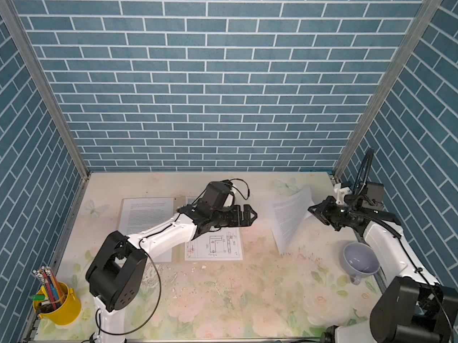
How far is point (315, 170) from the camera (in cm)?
128.5
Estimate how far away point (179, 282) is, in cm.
90.4
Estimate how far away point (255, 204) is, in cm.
113.5
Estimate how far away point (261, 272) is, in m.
0.931
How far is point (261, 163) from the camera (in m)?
1.255
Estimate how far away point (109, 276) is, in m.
0.508
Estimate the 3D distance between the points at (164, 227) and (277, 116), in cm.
71.6
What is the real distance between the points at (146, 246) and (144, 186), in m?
0.710
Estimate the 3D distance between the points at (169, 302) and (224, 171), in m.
0.663
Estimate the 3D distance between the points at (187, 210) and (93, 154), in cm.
73.2
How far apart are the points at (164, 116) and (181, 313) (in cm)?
72.6
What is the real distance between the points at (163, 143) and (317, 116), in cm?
63.9
